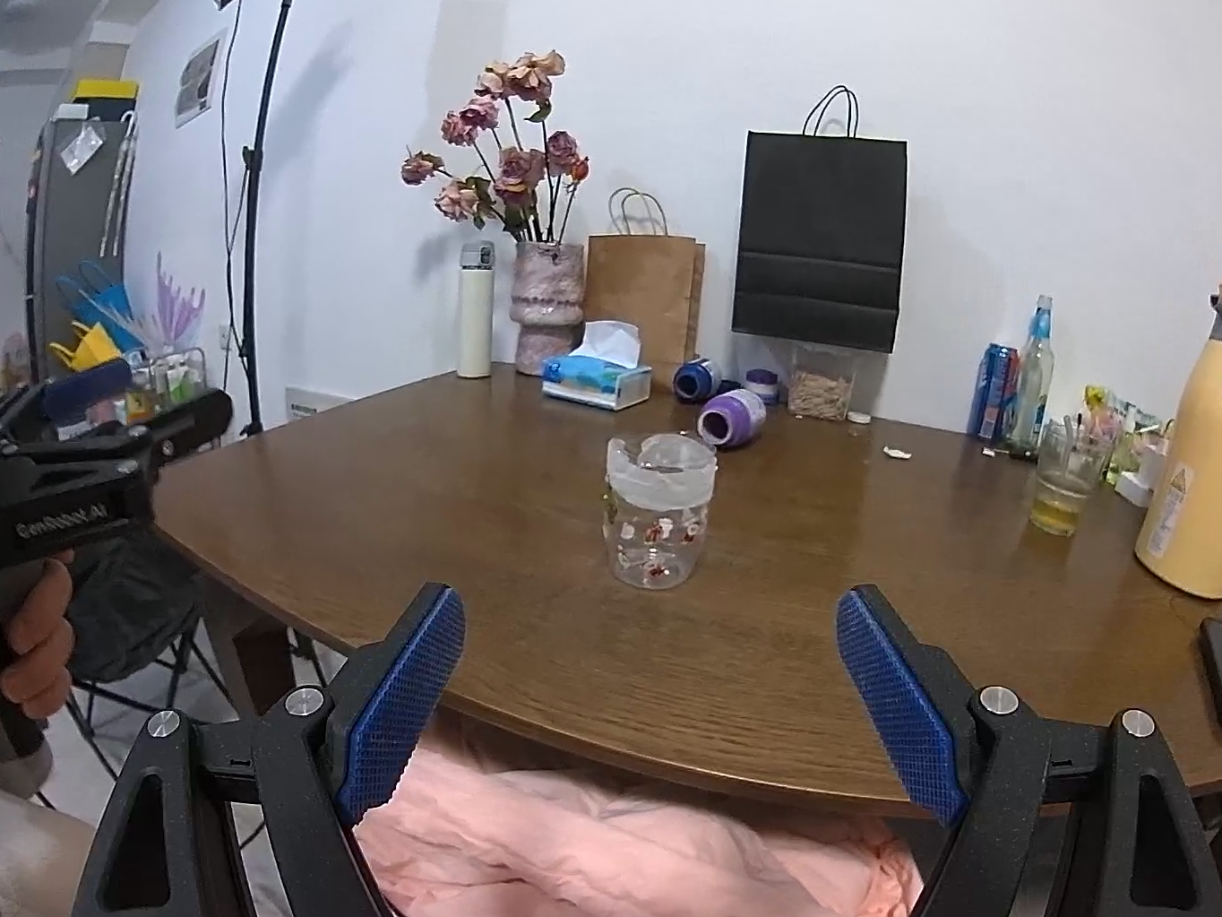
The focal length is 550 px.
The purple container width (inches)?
2.6
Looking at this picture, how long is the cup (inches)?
4.2
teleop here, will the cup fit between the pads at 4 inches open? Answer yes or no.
yes
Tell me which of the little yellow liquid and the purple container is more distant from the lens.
purple container
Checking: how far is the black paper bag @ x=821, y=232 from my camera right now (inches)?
29.2
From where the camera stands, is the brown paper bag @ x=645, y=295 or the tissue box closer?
tissue box
